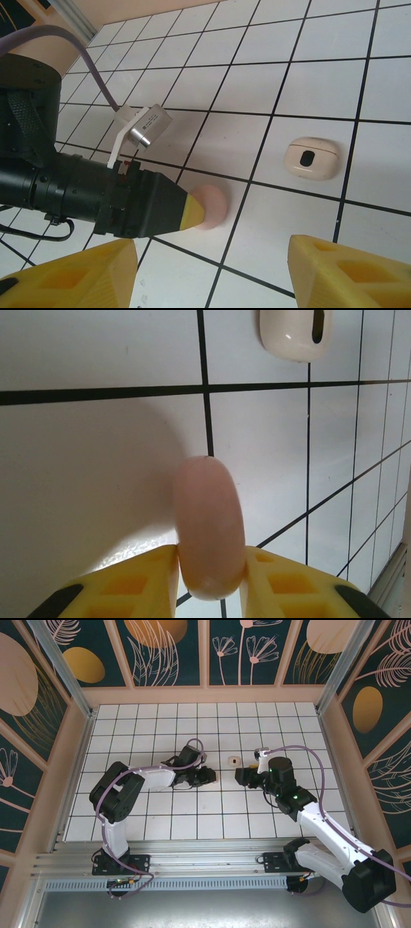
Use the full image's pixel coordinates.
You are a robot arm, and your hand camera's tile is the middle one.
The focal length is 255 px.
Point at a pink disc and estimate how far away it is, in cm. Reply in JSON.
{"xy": [210, 528], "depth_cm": 6.9}
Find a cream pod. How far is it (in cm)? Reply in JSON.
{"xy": [295, 334], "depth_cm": 12.6}
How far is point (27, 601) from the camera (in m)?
0.081
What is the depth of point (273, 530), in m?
0.174
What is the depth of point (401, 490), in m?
0.437
